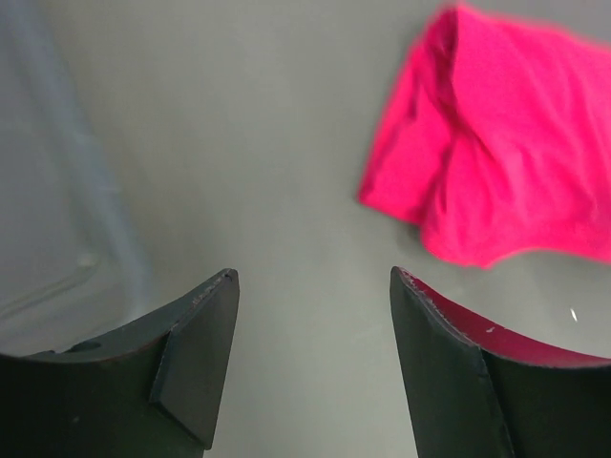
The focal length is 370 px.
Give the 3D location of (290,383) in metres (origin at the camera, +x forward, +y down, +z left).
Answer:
(0.313, 0.129, 0.017)

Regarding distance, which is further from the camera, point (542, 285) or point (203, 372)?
point (542, 285)

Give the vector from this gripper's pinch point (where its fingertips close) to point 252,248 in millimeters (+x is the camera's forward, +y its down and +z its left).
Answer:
(163, -3, 49)

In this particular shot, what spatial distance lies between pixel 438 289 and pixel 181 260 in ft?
0.722

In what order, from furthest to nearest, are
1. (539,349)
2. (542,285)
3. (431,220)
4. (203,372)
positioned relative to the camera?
(542,285)
(431,220)
(203,372)
(539,349)

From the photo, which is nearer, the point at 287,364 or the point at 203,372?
the point at 203,372

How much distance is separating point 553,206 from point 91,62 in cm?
39.6

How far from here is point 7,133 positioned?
298mm

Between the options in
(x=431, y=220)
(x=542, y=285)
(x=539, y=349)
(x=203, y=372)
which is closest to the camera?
(x=539, y=349)

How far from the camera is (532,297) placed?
32.9 centimetres

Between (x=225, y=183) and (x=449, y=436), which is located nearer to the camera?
(x=449, y=436)

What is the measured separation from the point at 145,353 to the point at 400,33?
341 millimetres

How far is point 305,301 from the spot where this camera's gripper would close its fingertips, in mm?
171

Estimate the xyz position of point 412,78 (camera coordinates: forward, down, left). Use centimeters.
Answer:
(31.6, -12.9, -8.7)

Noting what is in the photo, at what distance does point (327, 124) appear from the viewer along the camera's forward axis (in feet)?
1.047

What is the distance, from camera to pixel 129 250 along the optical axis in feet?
0.998

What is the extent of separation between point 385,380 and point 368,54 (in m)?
0.282

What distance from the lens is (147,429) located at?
0.234 feet

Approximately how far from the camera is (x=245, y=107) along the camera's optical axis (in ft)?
1.030

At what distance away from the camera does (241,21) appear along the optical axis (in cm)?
31.6

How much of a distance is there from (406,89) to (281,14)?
4.93 inches

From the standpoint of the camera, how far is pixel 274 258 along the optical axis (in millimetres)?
313

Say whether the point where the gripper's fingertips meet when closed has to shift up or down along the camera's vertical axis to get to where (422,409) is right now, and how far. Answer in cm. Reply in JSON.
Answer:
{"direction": "down", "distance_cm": 3.2}

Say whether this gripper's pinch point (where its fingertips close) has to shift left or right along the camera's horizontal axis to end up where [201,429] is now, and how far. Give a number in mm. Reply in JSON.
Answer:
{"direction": "left", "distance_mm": 31}

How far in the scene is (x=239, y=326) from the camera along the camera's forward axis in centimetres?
31.0

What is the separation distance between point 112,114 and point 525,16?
37.4 centimetres

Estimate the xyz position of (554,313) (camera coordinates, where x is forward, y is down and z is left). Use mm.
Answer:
(331, 75, -219)
